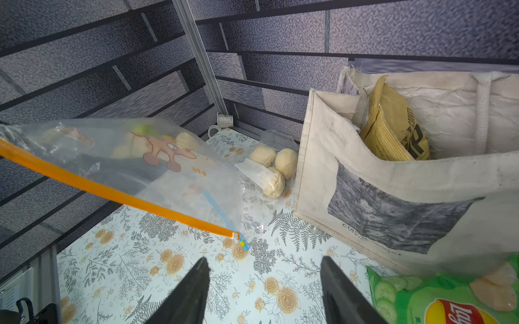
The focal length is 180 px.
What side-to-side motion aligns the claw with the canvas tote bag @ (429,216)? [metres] Right by 0.227 meters.
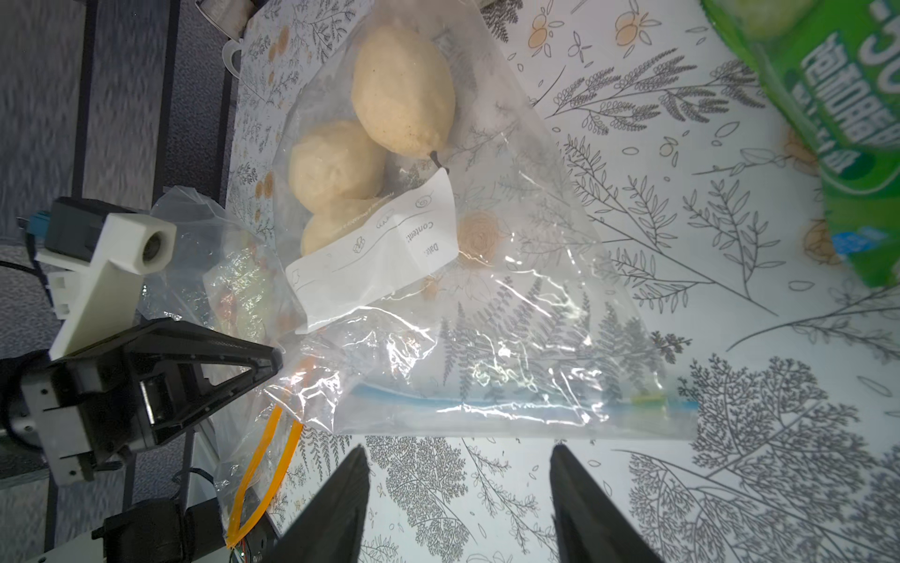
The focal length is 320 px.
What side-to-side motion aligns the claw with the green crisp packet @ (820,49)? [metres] Right by 0.101 meters.
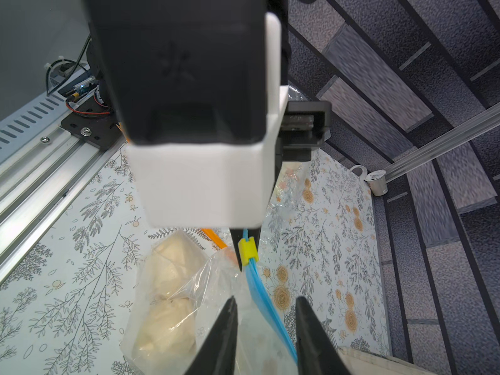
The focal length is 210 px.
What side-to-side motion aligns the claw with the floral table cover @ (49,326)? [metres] Left by 0.250 meters.
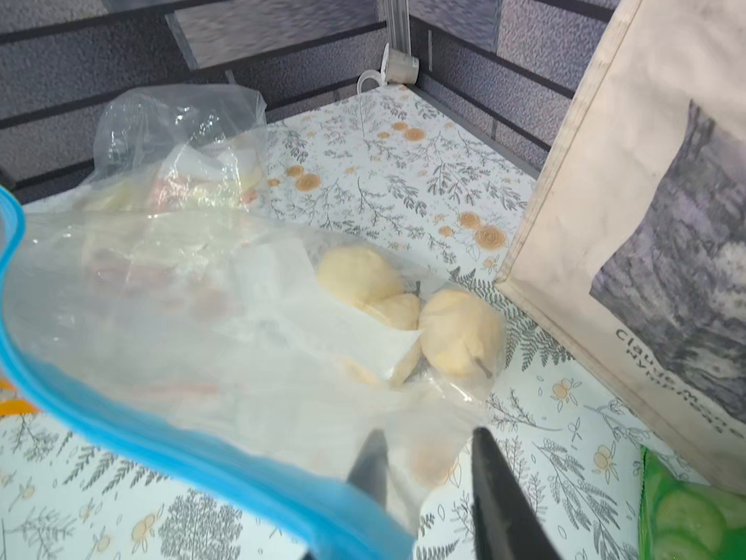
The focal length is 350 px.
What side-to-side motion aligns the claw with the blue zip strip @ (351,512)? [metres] Left by 0.014 meters.
